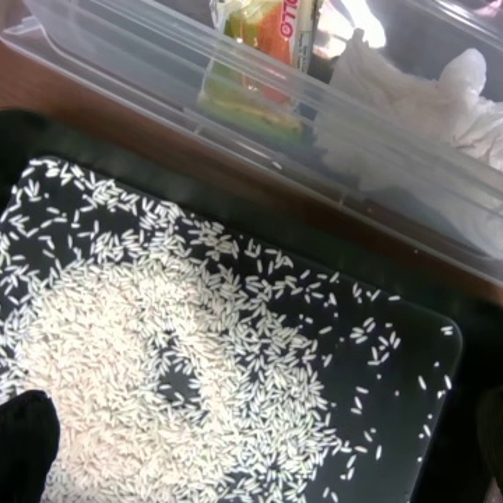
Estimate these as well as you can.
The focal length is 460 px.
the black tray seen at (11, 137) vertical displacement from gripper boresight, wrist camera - up: 2.8 cm
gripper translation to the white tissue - right: 8.3 cm, up: 4.0 cm and forward: 15.1 cm
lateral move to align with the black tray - left: 11.7 cm
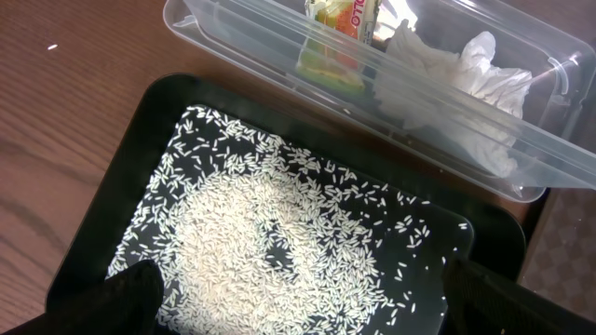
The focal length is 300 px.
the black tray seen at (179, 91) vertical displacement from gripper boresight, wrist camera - up: 2.6 cm
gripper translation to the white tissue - right: 13.8 cm, up: 3.2 cm and forward: 14.1 cm
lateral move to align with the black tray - left: 8.7 cm
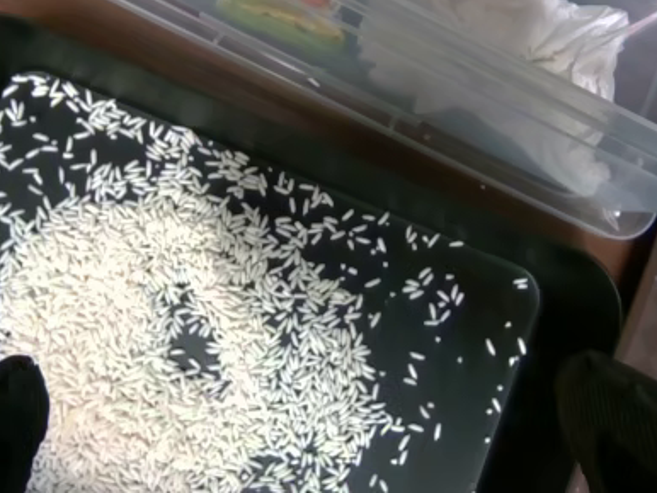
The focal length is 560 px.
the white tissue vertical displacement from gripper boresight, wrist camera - up: 4.0 cm
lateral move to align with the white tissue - right: 8.3 cm
